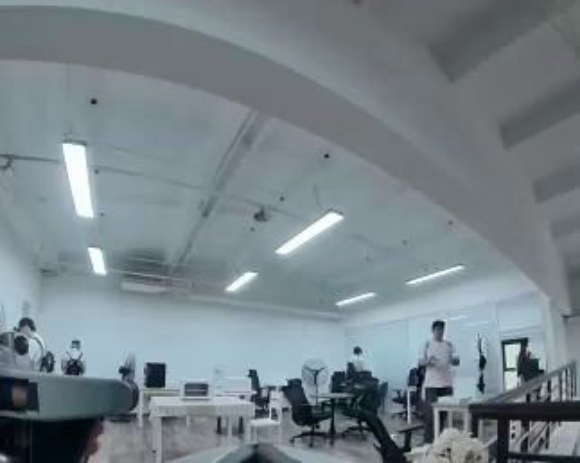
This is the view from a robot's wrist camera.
How much more depth does pixel x=60, y=307 have than pixel x=277, y=115? In meters, please. Reply in plain English.
The gap is 3.21 metres.

I'm wondering how far pixel x=474, y=429 is from pixel x=60, y=307. In meters, please. Reply in plain English.
Close to 6.58 metres.

Give me the depth of pixel x=474, y=429. In meters, please. Reply in plain English.
I'd say 0.94 metres.

Estimate, in the real 3D scene, the distance from pixel x=49, y=323 to pixel x=277, y=115. In meters, please. Reply in plain English.
It comes to 6.03 metres.

